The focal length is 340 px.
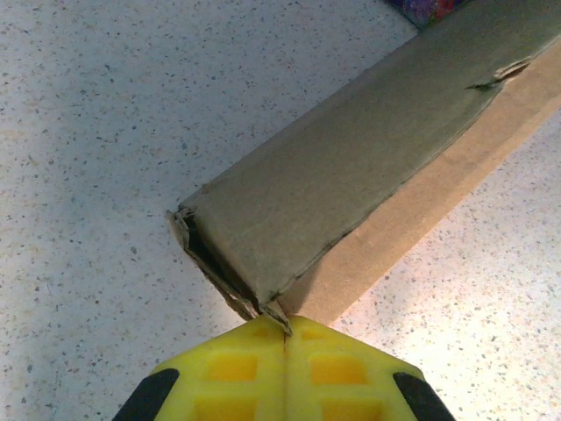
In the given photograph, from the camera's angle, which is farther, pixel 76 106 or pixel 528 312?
pixel 528 312

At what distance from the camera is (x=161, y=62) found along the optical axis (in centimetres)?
26.8

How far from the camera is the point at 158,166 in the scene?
254mm

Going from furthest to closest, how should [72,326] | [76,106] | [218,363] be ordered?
1. [76,106]
2. [72,326]
3. [218,363]

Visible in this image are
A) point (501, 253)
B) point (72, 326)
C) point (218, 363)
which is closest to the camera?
point (218, 363)

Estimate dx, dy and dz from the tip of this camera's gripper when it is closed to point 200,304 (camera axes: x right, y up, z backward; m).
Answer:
(-0.059, -0.034, -0.151)

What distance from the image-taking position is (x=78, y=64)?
0.833ft

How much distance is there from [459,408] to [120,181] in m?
0.318

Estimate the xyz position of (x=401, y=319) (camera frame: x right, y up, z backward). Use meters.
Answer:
(0.097, -0.089, -0.275)

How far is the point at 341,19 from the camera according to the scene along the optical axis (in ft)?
1.021

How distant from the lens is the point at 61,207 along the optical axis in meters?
0.235

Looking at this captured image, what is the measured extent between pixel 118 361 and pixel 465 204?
1.003 feet

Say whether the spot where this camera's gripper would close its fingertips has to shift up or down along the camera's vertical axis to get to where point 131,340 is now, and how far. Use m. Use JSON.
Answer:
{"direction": "down", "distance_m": 0.055}

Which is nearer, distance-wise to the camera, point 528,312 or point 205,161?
point 205,161

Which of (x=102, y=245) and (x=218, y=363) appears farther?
(x=102, y=245)

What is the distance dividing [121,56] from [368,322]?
283 millimetres

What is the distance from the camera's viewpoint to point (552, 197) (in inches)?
12.95

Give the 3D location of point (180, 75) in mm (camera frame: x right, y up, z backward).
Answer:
(-80, 106, -269)

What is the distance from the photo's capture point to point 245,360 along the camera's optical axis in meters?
0.070

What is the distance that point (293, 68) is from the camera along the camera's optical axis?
0.958ft

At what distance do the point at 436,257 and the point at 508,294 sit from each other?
7.7cm

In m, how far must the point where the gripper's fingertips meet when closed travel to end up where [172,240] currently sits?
0.174

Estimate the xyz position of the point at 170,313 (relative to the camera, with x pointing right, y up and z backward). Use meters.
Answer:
(-0.077, -0.073, -0.239)

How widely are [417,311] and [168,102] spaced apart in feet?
0.855

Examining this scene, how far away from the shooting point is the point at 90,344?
0.225m

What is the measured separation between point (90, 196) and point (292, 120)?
164mm

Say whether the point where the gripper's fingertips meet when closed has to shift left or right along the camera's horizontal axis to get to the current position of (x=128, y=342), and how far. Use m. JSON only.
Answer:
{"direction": "left", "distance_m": 0.105}
